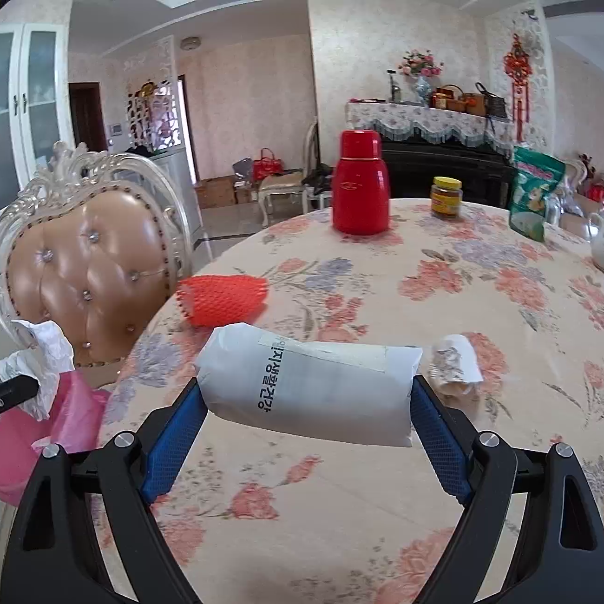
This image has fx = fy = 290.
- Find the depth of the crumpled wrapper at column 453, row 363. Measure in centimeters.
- 24.4 centimeters
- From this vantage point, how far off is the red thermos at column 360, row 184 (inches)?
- 22.1 inches
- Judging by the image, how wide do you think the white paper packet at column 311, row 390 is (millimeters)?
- 38 millimeters
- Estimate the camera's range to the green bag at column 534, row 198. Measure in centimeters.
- 54.1 centimeters
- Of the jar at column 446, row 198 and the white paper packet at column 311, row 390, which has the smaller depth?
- The white paper packet
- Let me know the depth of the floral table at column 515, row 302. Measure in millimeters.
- 389 millimeters
